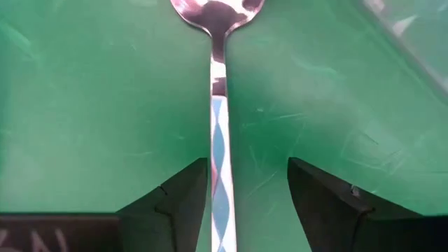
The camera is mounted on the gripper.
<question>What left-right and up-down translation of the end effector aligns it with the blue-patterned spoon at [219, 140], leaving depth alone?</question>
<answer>13 millimeters to the left; 14 millimeters up.</answer>
